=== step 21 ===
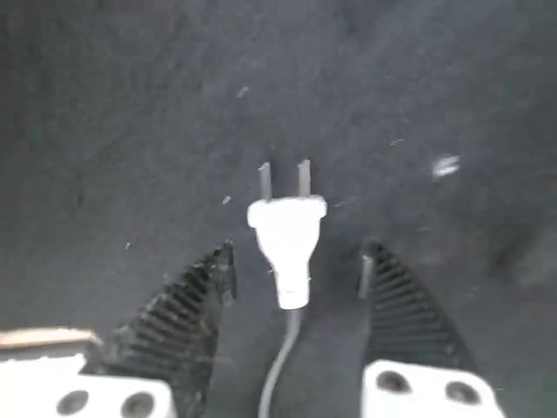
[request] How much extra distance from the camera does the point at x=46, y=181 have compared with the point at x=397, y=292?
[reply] 3 cm.
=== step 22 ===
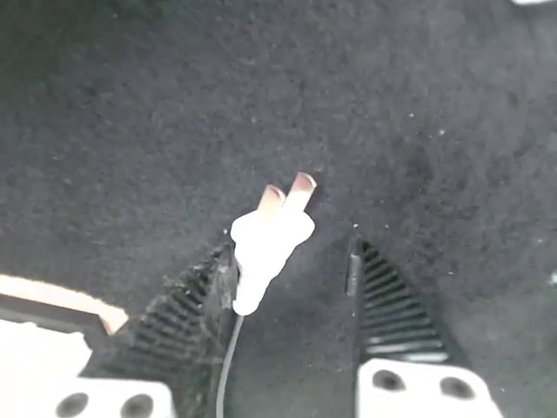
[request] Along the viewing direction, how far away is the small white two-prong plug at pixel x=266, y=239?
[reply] Maybe 12 cm.
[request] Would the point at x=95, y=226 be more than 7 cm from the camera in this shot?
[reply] yes
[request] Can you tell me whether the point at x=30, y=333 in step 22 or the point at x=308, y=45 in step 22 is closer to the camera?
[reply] The point at x=308, y=45 in step 22 is the nearer one.
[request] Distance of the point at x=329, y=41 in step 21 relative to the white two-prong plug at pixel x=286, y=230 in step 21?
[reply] About 6 cm.
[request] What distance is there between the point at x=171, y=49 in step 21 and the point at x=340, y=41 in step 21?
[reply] Approximately 5 cm.
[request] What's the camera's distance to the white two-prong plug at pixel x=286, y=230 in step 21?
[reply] Its depth is about 13 cm.
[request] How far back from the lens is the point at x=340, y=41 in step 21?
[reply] The camera is 11 cm from the point at x=340, y=41 in step 21.
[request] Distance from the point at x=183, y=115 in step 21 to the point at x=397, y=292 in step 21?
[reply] approx 8 cm
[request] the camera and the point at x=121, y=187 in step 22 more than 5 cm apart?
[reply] yes
